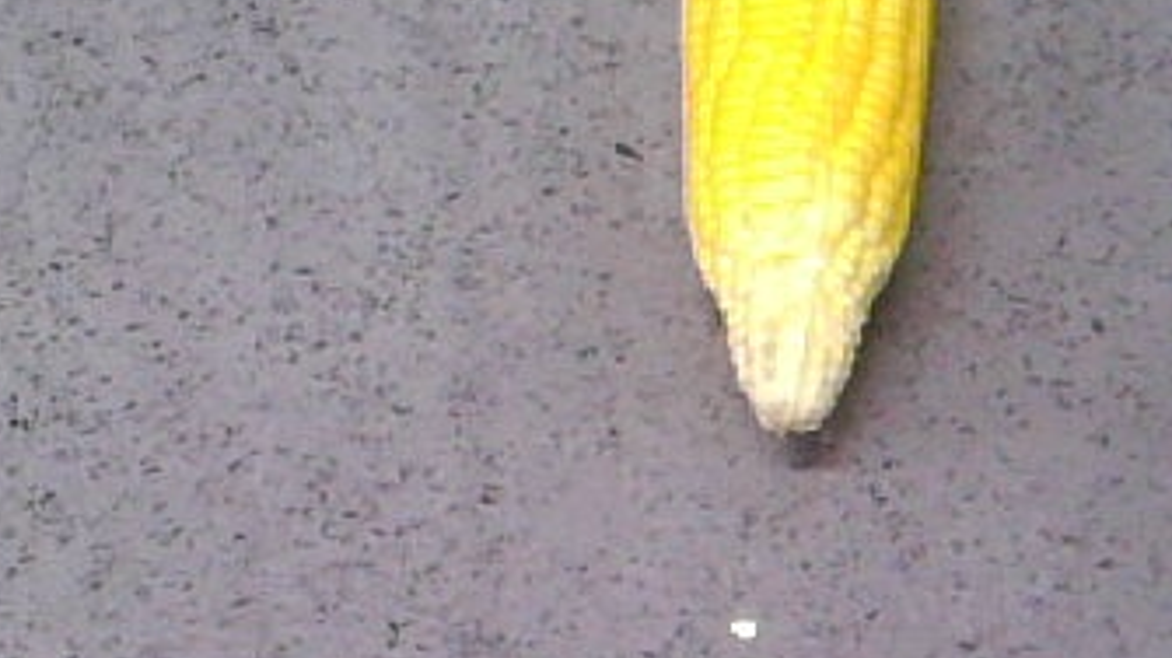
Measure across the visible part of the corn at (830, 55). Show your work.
Physical span ≈ 4.5 cm
Edges: (685, 51), (930, 59)
Apparent span = √((930 - 685)² + (59 - 51)²) = 245 px
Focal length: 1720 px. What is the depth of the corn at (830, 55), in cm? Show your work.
Depth = focal length · physical span / apparent span = 1720 · 4.5 / 245 = 31.6 cm
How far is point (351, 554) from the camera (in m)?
0.302
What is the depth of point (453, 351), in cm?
32.6
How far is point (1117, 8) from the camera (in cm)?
37.6
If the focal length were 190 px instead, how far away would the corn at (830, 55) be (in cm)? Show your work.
Depth = focal length · physical span / apparent span = 190 · 4.5 / 245 = 3.5 cm
